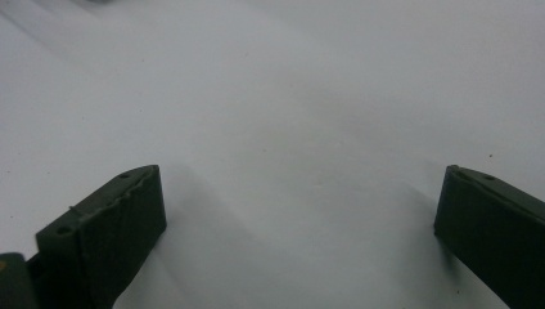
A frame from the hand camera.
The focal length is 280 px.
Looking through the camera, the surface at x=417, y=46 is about 13.5 centimeters away.
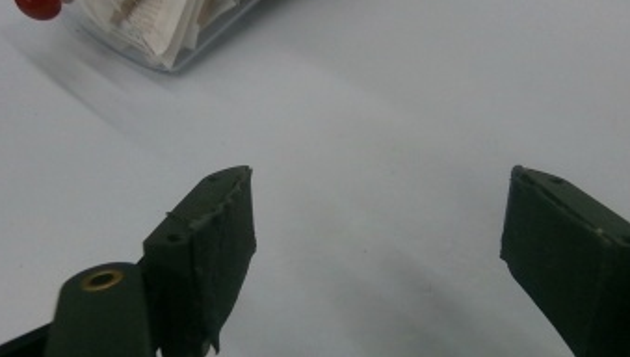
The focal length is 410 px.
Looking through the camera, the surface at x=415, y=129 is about 16.6 centimeters away.
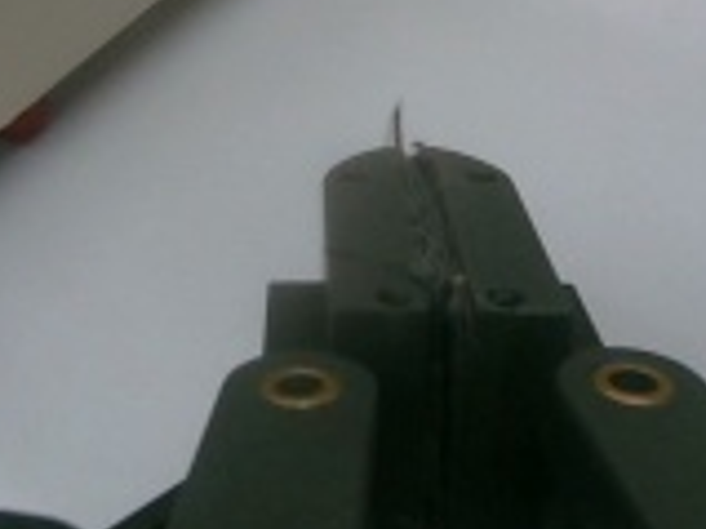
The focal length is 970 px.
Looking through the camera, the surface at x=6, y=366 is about 20.4 centimeters away.
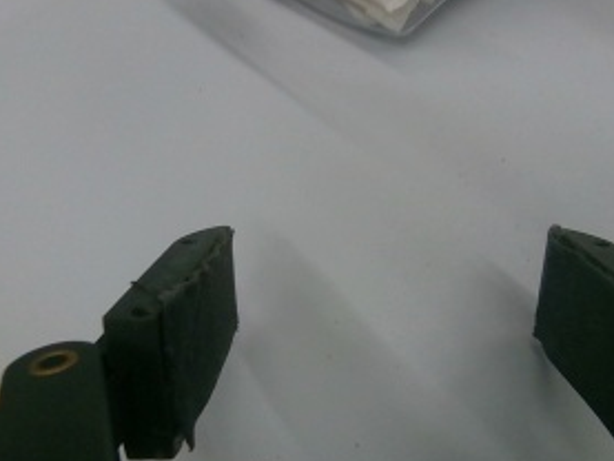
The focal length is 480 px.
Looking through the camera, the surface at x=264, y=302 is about 11.5 centimeters away.
